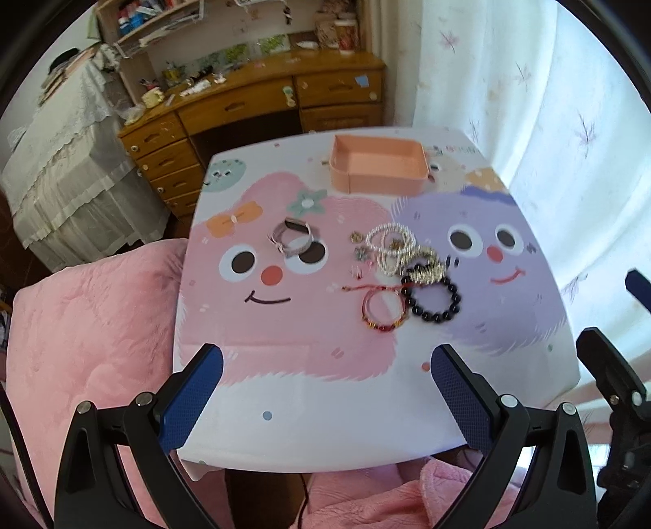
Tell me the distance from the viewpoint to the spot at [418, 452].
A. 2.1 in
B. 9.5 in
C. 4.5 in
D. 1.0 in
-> B
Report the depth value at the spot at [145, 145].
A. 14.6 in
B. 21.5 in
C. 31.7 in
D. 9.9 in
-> C
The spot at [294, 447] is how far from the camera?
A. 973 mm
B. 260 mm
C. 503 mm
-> B
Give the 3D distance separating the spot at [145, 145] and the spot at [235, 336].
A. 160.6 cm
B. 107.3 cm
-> B
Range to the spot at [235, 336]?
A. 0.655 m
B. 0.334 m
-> B
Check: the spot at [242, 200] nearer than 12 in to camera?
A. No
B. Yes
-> A
